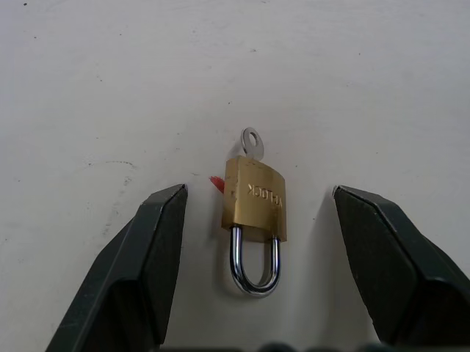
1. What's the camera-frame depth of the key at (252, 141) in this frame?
11.1 cm
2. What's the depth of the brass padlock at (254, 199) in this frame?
9.5 cm
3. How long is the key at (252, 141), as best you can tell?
1.4 cm
